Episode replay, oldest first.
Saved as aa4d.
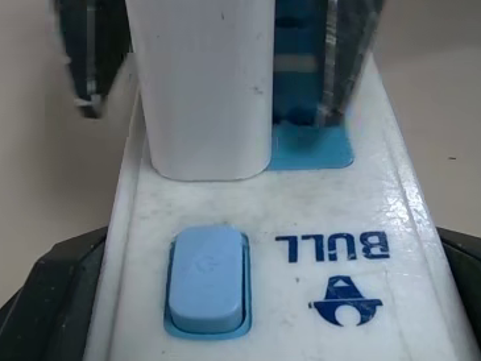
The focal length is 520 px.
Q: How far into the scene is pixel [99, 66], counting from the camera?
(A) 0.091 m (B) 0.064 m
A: (A) 0.091 m
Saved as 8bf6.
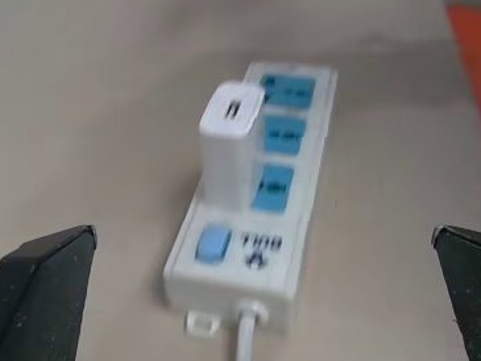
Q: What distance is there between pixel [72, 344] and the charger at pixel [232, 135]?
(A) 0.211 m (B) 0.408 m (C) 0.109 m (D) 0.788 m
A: (C) 0.109 m
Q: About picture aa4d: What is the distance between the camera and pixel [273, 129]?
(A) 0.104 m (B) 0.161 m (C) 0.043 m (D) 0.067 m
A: (A) 0.104 m
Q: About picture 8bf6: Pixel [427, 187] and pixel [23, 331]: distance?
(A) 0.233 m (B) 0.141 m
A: (A) 0.233 m
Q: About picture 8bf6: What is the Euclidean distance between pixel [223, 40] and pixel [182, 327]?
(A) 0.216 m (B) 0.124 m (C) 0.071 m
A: (A) 0.216 m
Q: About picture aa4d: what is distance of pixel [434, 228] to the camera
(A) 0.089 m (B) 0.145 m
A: (A) 0.089 m
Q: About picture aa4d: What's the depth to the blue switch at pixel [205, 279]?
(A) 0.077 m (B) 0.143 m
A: (A) 0.077 m
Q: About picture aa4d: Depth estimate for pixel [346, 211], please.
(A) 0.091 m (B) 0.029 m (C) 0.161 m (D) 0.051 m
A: (A) 0.091 m
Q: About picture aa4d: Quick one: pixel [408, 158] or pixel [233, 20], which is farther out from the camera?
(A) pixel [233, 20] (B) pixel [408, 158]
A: (B) pixel [408, 158]
